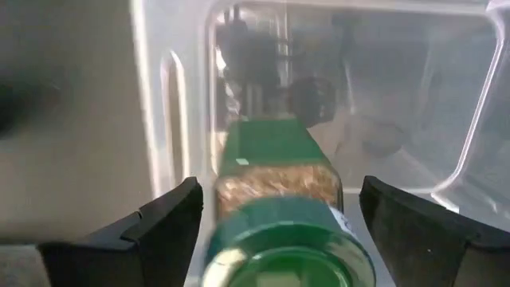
Tell me: right or left, which direction moves the gripper toward the white plastic bin at (x=404, y=58)? Right.
Tell me whether the green-lidded jar at (x=284, y=243) has to head closer to the camera or farther from the camera to reach the white plastic bin at (x=404, y=58). Farther.
Determine whether the white plastic bin at (x=404, y=58) is down or up from the green-lidded jar at (x=284, y=243) in the image. Up.
Answer right or left: where is the white plastic bin at (x=404, y=58) relative to the green-lidded jar at (x=284, y=243) in the photo? Right.
